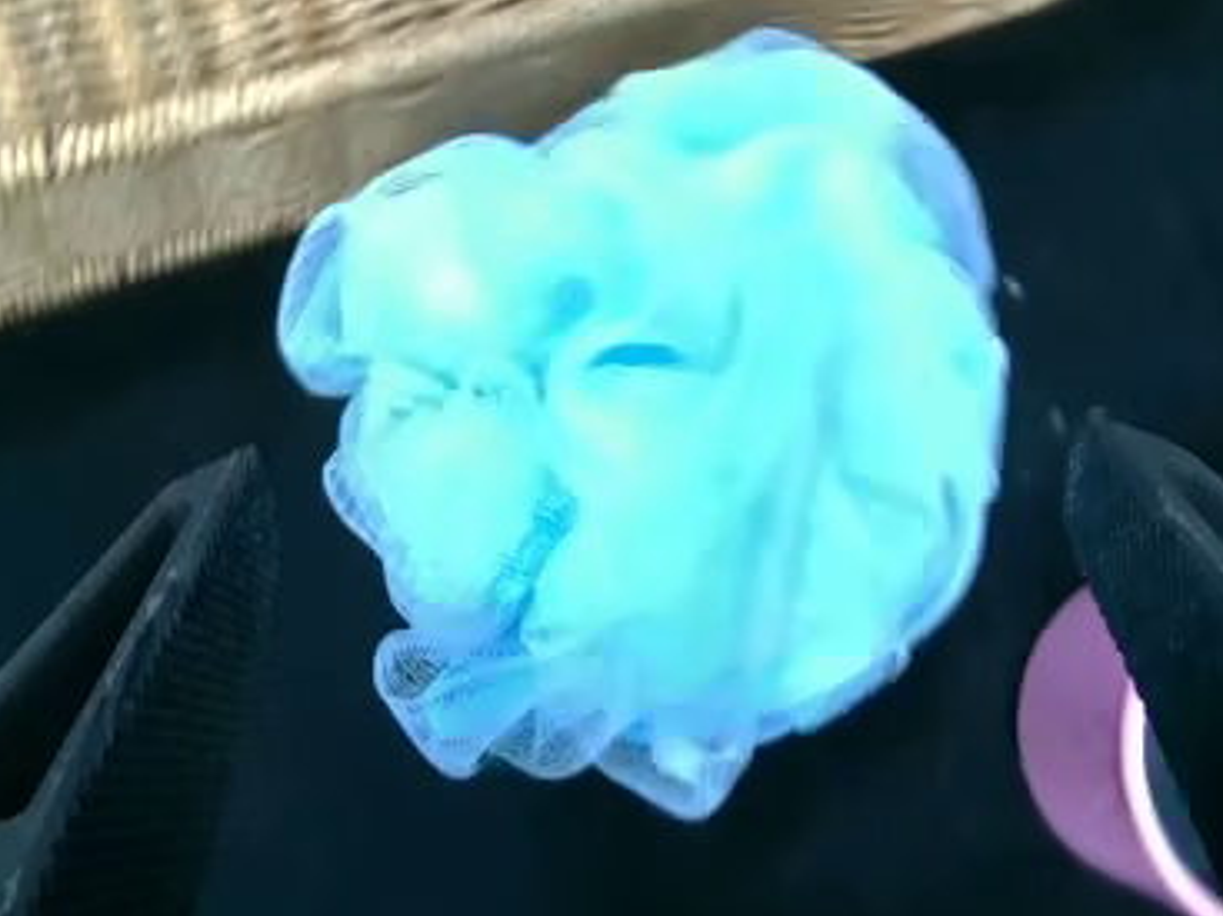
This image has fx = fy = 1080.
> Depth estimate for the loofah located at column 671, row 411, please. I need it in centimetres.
17.0 cm.
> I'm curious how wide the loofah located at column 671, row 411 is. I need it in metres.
0.125 m.
